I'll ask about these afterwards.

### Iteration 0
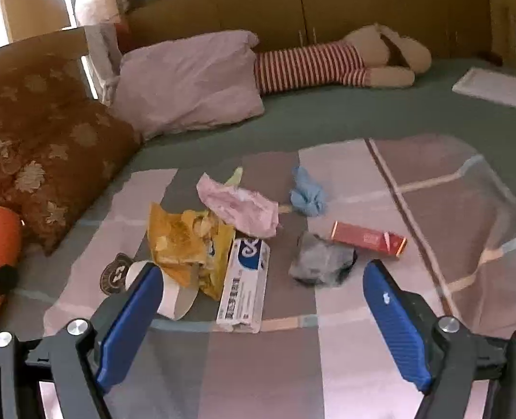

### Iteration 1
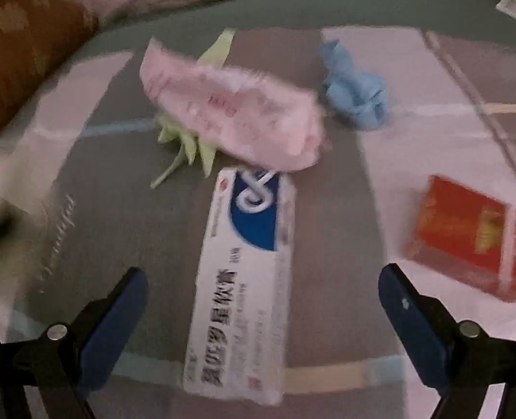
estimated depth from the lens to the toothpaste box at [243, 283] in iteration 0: 13.8 in
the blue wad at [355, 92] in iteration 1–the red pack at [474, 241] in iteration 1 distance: 5.9 in
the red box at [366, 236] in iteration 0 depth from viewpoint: 13.0 in
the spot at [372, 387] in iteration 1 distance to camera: 5.0 in
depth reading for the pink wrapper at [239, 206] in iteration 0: 16.2 in
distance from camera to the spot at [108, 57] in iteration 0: 39.8 in
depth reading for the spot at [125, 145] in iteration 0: 29.1 in
